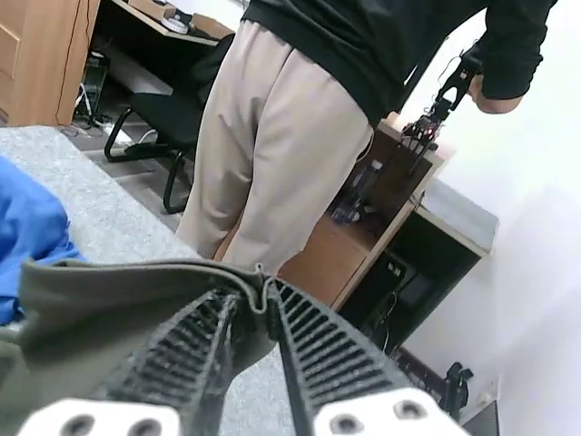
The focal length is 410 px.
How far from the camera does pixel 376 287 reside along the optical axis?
1.597m

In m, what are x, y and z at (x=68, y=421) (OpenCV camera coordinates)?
(-0.038, 0.036, 0.072)

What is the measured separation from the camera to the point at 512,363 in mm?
1631

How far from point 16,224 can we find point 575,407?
146.5cm

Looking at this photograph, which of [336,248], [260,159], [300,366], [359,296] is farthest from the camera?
[359,296]

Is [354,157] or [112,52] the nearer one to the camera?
[354,157]

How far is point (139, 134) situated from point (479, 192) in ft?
5.470

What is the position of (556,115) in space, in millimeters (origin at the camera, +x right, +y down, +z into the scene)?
(938, -337, 1432)

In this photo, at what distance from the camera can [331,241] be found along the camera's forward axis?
1.386 metres

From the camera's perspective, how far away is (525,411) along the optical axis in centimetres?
138.5

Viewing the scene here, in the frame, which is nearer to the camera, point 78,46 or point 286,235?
point 286,235

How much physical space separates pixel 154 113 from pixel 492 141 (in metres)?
1.344

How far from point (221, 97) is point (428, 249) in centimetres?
96.5

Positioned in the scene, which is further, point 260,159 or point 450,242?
point 450,242

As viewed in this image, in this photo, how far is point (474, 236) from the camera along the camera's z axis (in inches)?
52.79

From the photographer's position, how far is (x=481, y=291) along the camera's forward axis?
1.648m

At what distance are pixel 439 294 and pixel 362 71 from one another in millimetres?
1057

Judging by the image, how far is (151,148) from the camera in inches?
82.02

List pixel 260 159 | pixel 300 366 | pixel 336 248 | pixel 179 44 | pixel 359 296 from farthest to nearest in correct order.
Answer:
pixel 179 44 > pixel 359 296 > pixel 336 248 > pixel 260 159 > pixel 300 366

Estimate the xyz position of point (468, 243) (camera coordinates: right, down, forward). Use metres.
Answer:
(0.581, 0.098, 1.310)

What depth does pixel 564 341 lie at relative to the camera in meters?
1.423

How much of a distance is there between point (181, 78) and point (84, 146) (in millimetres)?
630

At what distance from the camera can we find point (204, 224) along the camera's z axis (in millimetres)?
996
